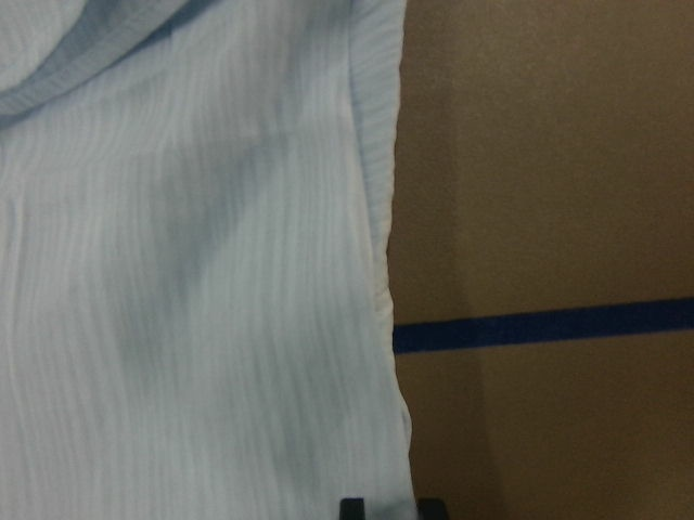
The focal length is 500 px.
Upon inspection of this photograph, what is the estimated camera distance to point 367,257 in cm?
16.0

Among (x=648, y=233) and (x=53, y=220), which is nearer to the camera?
(x=648, y=233)

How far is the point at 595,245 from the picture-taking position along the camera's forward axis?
0.158 metres

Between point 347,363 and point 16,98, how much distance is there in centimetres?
15.7

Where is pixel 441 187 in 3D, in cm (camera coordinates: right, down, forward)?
(3.1, -2.3, 16.4)

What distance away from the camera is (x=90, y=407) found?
0.179 metres

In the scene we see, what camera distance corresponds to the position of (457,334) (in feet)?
0.538

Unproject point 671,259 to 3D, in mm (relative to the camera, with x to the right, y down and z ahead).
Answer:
(100, 0, 154)

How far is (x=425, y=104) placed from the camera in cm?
16.5

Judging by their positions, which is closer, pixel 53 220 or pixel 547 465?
pixel 547 465

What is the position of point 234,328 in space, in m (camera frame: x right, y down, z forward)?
(-0.038, 0.024, 0.168)

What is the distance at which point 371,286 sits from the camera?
160mm

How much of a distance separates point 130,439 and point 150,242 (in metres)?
0.070

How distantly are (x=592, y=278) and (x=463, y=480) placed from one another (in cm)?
7.7

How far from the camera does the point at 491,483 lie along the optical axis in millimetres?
163

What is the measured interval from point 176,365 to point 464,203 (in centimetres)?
11.3

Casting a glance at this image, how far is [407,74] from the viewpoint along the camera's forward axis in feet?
0.543

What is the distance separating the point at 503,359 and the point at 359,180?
0.074 metres

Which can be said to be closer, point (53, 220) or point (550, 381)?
point (550, 381)

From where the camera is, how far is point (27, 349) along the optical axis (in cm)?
18.1
